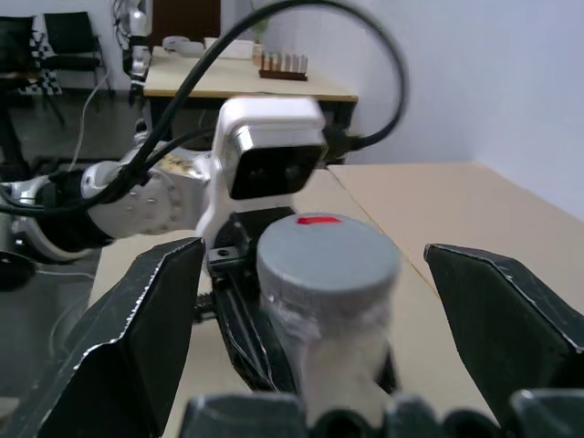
Q1. What distance is point 556,330 from the camera at in centimeters? Leave out the unit.
A1. 5.9

Q2. What distance is point 526,342 from the camera at in centimeters? Leave out the unit.
A2. 6.5

Q3. What distance is point 130,283 from the camera at in centimeters? Leave out the unit.
A3. 6.9

Q4. What distance is point 128,319 from the camera at in centimeters? Leave out the unit.
A4. 6.1

Q5. What distance is point 458,269 from the camera at in centimeters? Leave out the unit.
A5. 8.8

Q6. What distance is point 525,386 from the camera at in centimeters? Leave out the unit.
A6. 6.6

